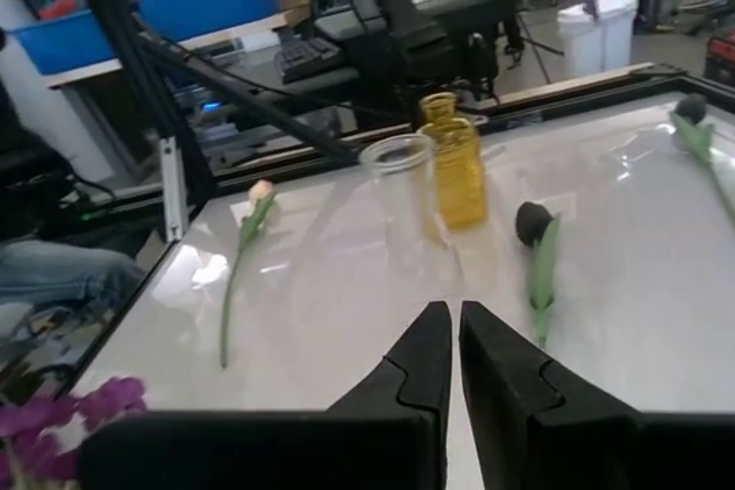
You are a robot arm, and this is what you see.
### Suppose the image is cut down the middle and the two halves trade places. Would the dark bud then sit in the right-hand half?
No

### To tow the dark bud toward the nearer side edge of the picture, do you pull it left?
No

